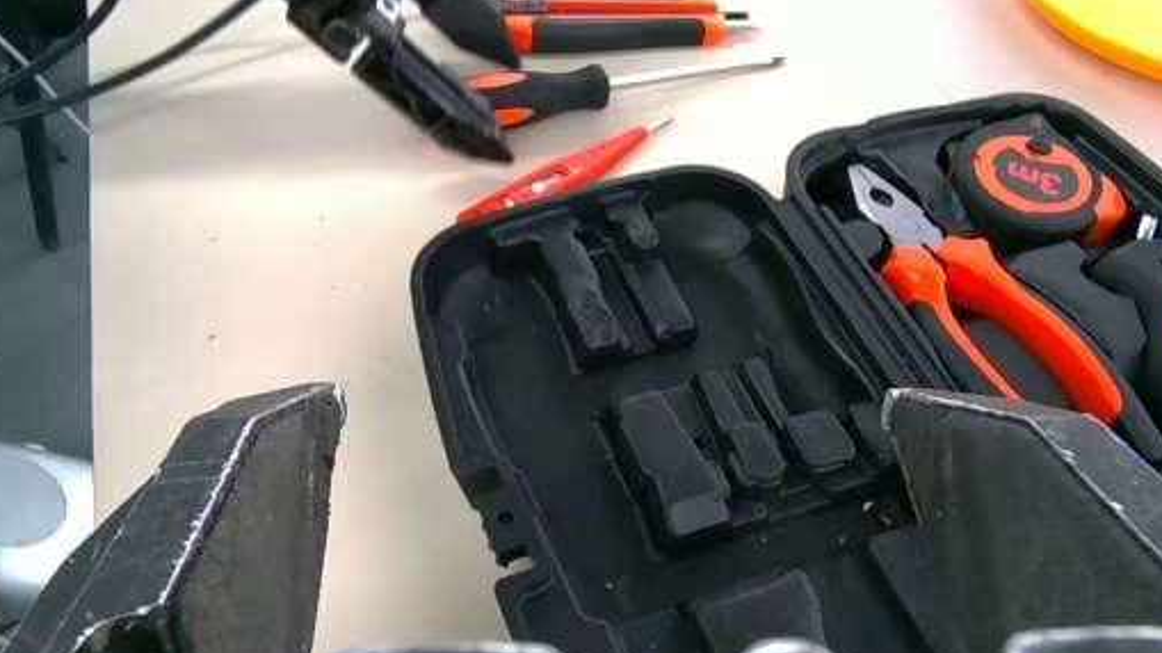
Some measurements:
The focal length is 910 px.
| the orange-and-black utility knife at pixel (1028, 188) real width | 6 centimetres |
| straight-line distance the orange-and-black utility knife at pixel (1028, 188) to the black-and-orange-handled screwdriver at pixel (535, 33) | 23 centimetres |
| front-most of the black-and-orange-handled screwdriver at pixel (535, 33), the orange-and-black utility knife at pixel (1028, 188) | The orange-and-black utility knife |
